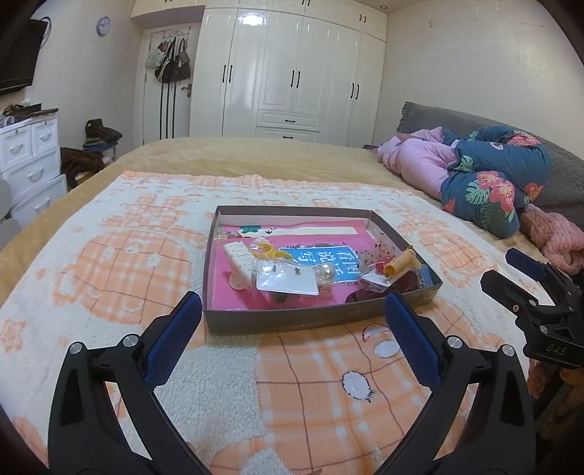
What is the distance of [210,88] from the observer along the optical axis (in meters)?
2.05

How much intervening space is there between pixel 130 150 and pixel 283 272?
3.34m

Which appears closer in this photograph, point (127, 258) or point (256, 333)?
point (256, 333)

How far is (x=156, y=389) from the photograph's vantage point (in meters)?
0.13

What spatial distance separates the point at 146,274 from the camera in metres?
0.24

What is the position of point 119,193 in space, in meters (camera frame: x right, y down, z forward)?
(-0.432, -0.097, 0.436)

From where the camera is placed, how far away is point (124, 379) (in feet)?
0.13

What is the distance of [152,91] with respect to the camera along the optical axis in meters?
2.21

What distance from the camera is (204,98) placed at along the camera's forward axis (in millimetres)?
2094

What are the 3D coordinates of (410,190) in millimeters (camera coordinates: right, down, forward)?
(494, -176, 833)

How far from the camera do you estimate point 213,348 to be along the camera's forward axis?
0.18 meters

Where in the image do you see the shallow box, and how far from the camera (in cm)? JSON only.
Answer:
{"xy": [292, 320], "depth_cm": 20.6}

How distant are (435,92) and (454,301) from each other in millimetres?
2315

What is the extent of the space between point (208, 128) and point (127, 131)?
1.26 meters

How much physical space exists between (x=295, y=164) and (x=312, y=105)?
1.99m

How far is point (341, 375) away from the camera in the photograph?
172mm

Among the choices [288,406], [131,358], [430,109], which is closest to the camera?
[131,358]

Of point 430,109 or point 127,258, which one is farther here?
point 430,109
